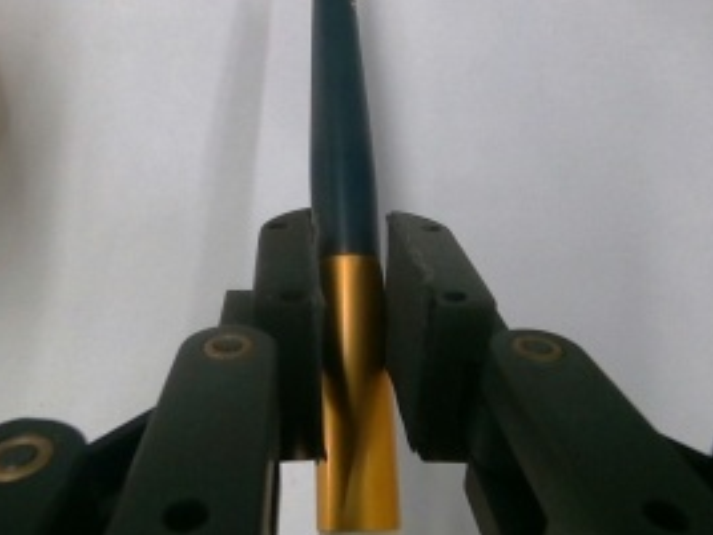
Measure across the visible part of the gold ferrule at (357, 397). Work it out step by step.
Real size ≈ 4.9 cm
Edge pixels: (357, 256), (357, 531)
Size in the image = 531 - 256 = 275 px
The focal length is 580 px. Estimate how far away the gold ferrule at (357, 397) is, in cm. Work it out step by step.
Depth = focal length * real size / size in the image = 580 * 4.9 / 275 = 10.3 cm
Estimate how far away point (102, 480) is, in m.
0.07
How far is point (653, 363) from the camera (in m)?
0.17
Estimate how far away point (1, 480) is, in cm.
6.1
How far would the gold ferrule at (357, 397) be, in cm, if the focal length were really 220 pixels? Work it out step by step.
Depth = focal length * real size / size in the image = 220 * 4.9 / 275 = 3.9 cm
